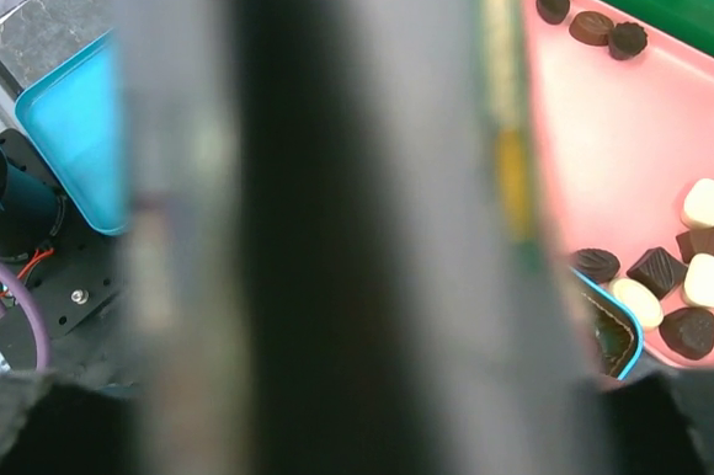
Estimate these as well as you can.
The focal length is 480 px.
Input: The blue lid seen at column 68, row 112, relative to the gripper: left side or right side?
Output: left
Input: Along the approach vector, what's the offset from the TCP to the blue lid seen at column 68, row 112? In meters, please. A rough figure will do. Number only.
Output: 0.27
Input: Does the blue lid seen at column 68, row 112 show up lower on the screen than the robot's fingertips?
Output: no
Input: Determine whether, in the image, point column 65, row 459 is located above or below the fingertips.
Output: below
